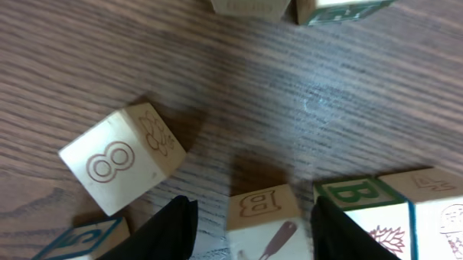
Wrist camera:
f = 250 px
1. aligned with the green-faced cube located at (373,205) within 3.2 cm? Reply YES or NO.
NO
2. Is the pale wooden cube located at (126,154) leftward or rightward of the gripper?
left
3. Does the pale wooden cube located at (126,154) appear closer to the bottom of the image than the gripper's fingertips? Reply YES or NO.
NO
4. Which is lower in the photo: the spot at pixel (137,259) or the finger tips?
the spot at pixel (137,259)
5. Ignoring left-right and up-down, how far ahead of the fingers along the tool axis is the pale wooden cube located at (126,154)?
~0.6 cm
